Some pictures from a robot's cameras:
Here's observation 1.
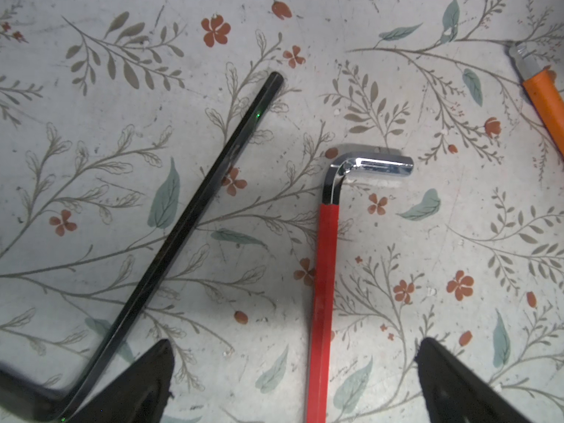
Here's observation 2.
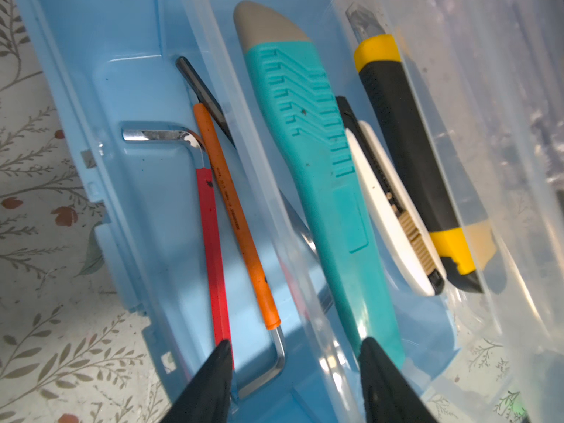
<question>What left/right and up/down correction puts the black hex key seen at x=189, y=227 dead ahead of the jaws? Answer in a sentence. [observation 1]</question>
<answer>Pointing the fingers straight at the black hex key seen at x=189, y=227 calls for a shift of 5.3 cm to the left and 2.4 cm up.</answer>
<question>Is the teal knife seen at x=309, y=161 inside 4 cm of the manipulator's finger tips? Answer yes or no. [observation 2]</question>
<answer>no</answer>
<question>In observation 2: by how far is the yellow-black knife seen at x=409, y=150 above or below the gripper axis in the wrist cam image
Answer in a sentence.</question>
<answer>Looking through the wrist camera, the vertical separation between the gripper's forward line and the yellow-black knife seen at x=409, y=150 is 5.8 cm up.</answer>
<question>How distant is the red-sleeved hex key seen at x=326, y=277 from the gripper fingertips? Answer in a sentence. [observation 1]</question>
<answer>The gap from the gripper tips to the red-sleeved hex key seen at x=326, y=277 is around 4.5 cm.</answer>
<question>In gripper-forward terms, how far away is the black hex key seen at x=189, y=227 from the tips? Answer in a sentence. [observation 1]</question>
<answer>The gripper's remaining advance to be level with the black hex key seen at x=189, y=227 is 4.9 cm.</answer>
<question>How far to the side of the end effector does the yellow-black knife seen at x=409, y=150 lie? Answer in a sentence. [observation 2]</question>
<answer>Compared with the fingertips, the yellow-black knife seen at x=409, y=150 sits off to the side by 5.6 cm to the right.</answer>
